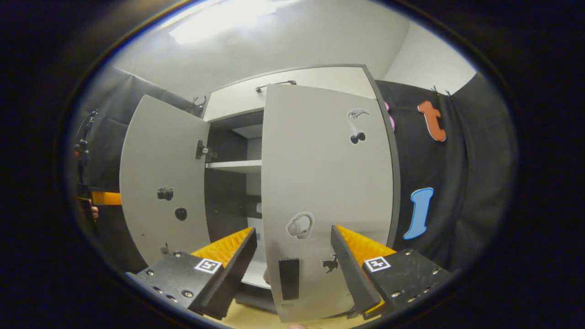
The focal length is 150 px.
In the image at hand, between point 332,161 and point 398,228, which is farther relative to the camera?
point 398,228

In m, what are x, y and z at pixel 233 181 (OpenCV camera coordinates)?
(-0.229, 0.061, 0.525)

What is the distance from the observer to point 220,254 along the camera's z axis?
0.086m

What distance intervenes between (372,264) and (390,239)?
0.855 ft

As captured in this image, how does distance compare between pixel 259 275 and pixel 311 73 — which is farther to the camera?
pixel 259 275

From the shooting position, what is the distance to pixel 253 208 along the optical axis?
0.591 metres

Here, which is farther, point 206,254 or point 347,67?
point 347,67

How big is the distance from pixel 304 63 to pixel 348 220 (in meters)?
1.927

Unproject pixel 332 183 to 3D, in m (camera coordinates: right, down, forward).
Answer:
(0.064, 0.029, 0.231)

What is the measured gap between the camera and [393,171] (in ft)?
0.815

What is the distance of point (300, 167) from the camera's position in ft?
0.743

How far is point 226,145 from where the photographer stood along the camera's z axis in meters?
0.486

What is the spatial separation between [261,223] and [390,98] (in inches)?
36.39

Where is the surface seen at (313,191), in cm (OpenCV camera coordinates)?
(3.1, 4.3, 22.5)

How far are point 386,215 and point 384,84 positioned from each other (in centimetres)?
78.7

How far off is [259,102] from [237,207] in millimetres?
436

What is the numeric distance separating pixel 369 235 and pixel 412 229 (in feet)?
1.877

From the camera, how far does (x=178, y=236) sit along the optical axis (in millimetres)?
241

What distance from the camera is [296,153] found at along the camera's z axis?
0.227 metres

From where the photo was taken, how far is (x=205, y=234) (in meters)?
0.337

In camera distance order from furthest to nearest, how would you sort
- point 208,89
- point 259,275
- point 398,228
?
point 208,89 → point 398,228 → point 259,275

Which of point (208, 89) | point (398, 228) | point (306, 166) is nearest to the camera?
point (306, 166)

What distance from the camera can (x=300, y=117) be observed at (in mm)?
234
